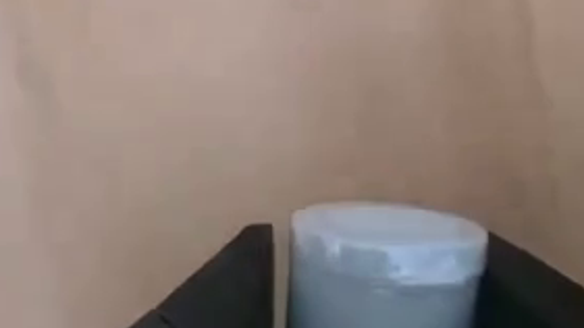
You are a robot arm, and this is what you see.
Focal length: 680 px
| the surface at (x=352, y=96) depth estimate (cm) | 11.8 |
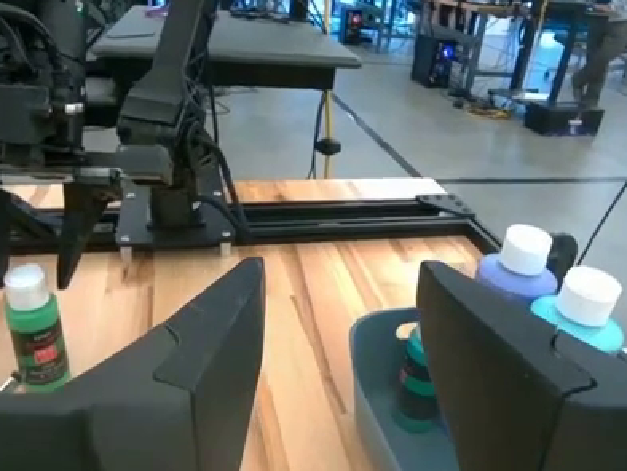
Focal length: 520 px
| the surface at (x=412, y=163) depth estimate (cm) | 329.2 |
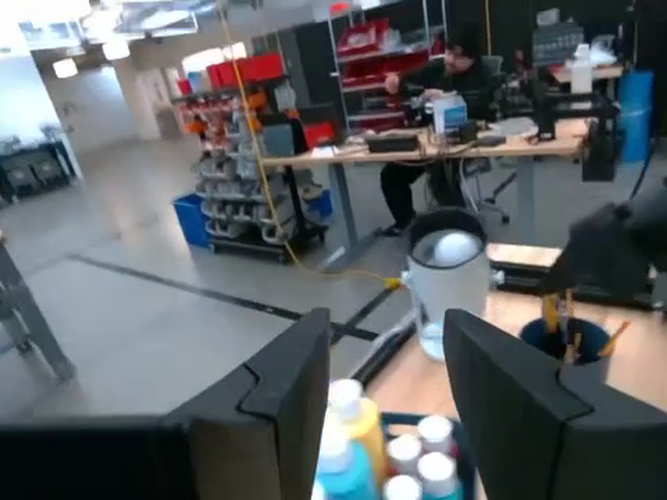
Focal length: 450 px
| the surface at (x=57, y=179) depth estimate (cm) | 596.9 |
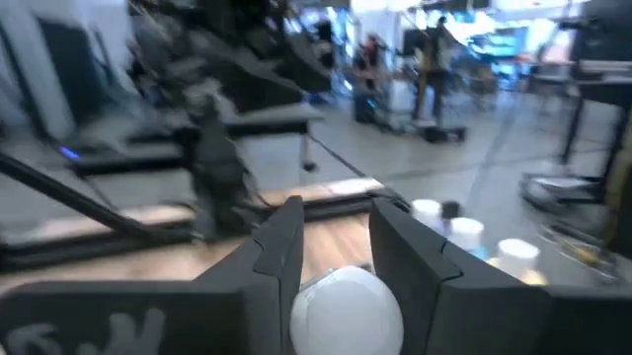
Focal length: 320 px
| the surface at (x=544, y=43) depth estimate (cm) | 477.3 |
